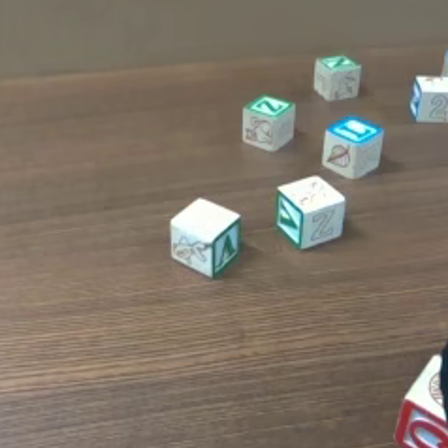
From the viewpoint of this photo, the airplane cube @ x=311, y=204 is 35.8 centimetres away.
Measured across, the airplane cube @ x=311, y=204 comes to 4.2 centimetres.
